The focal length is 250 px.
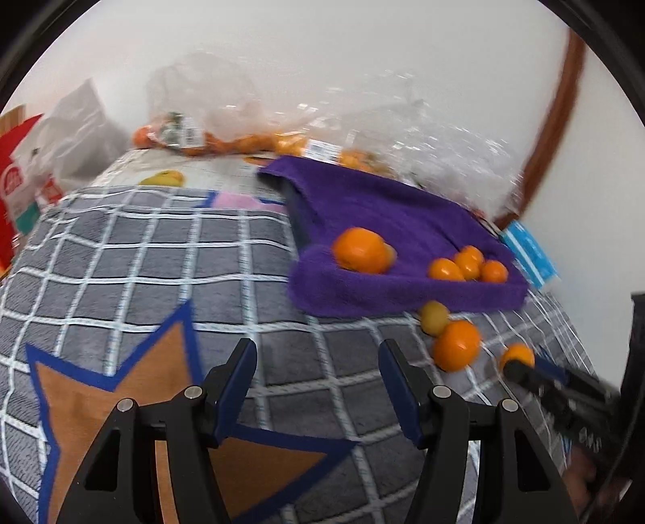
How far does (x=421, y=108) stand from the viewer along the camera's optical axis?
1.313 feet

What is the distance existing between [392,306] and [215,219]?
0.548 feet

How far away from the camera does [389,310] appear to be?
0.587 ft

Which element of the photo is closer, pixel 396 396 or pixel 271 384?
pixel 396 396

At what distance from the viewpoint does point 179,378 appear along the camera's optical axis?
10.6cm

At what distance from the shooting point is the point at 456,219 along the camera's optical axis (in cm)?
37.3

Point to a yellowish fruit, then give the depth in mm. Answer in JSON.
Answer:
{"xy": [433, 317], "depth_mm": 179}

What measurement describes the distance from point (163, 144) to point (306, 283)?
1.022ft

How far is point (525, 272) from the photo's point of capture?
364 millimetres

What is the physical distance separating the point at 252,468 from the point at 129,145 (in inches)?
17.76

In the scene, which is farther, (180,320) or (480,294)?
(480,294)

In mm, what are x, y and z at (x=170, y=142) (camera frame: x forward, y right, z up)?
(263, -208, 193)

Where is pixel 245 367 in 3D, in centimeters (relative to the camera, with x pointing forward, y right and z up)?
(9.5, -3.0, -3.6)

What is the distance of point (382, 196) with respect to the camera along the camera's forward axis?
0.339m

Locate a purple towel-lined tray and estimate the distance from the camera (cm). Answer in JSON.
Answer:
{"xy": [403, 294], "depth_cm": 17.3}

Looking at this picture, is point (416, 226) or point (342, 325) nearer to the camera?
point (342, 325)

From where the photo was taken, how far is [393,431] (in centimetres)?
11.8

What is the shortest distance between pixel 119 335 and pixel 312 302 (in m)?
0.123

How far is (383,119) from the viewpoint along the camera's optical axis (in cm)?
36.9
